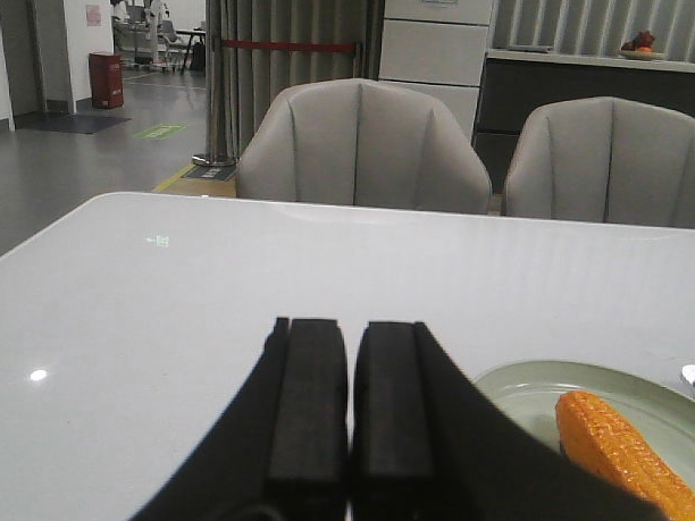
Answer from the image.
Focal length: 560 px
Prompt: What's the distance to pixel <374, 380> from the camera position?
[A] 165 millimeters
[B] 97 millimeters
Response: B

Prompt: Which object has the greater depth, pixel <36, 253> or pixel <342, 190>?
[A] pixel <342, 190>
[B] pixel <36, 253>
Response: A

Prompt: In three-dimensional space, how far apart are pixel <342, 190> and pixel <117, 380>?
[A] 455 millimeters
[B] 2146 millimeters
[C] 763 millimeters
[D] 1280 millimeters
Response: C

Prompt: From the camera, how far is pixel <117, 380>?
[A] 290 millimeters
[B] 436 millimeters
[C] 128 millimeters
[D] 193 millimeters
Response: B

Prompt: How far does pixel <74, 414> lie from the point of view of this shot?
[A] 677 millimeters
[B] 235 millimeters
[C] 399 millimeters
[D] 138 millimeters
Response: C

